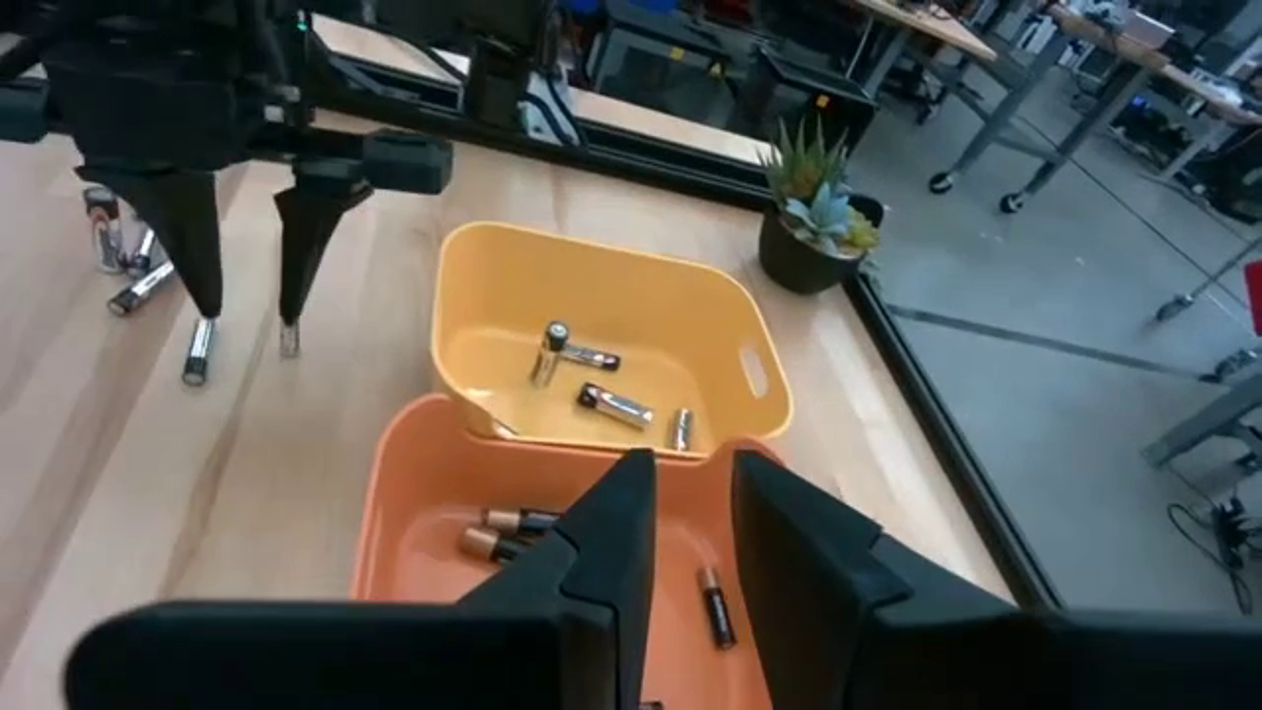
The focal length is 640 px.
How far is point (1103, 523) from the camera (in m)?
1.896
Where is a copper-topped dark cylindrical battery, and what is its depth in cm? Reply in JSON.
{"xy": [523, 521], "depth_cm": 32.3}
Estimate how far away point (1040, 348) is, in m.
2.547
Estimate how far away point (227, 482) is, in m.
0.300
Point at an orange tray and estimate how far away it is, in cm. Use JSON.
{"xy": [651, 306], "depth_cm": 43.8}
